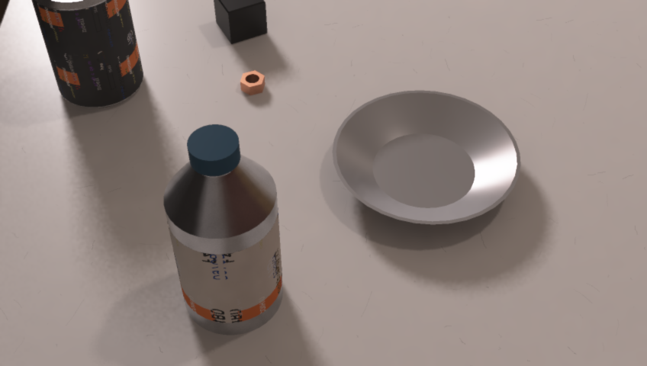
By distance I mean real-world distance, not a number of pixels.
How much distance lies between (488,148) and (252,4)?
0.25m

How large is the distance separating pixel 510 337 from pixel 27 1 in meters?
0.57

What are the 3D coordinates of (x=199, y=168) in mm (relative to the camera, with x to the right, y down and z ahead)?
(-71, -9, 491)

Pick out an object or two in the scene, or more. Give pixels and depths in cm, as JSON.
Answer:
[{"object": "nut", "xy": [252, 82], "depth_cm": 75.6}, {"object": "plate", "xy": [426, 157], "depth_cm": 68.8}]

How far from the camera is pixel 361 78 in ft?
2.50

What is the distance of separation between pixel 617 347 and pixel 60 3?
0.48 meters

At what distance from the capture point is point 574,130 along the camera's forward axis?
71.5 centimetres

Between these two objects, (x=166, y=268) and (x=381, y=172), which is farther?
(x=381, y=172)

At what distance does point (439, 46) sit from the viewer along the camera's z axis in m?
0.79

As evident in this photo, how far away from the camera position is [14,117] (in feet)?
2.39

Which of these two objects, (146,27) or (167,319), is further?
(146,27)

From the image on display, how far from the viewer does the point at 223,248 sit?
0.51 metres

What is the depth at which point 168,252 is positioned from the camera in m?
0.63

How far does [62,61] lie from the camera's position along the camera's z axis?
0.70m

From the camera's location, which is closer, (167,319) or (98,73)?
(167,319)

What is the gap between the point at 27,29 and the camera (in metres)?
0.81

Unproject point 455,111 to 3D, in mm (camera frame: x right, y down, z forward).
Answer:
(109, -59, 706)

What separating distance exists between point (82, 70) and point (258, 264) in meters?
0.27
